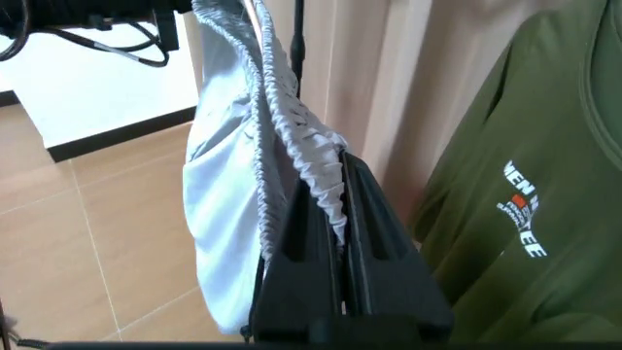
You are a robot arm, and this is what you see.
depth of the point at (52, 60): 5.0 ft.
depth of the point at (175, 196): 4.8 ft.
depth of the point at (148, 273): 3.8 ft.
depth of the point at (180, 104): 6.4 ft.
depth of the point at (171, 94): 6.2 ft.
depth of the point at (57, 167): 5.3 ft.
